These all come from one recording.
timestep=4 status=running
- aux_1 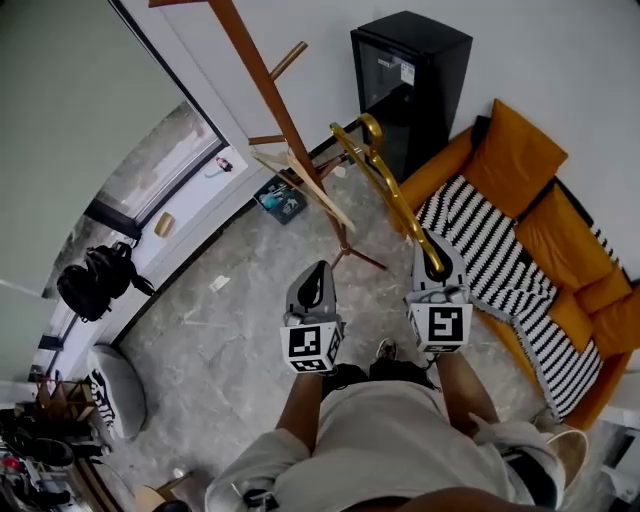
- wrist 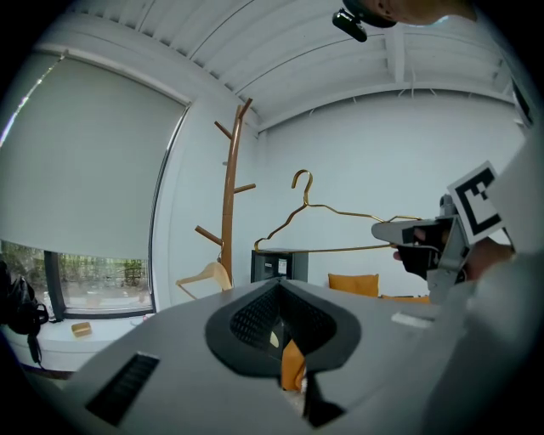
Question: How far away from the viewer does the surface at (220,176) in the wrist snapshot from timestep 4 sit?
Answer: 124.3 cm

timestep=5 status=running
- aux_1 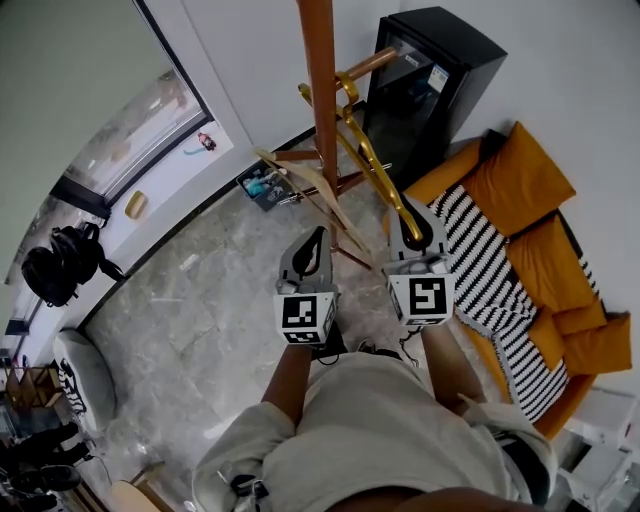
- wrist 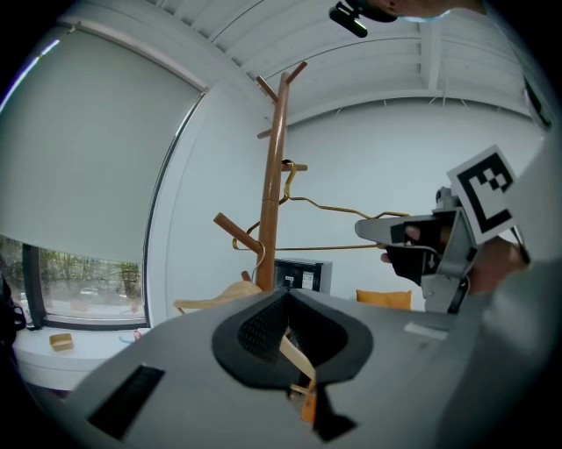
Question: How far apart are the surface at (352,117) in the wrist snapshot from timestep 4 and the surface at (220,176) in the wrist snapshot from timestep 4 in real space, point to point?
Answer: 160.4 cm

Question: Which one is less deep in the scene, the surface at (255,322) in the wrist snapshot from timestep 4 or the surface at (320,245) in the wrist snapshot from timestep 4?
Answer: the surface at (255,322) in the wrist snapshot from timestep 4

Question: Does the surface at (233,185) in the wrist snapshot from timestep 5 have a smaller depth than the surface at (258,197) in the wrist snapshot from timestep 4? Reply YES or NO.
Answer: YES

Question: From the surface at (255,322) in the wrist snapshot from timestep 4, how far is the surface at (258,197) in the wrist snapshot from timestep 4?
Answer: 162.1 cm

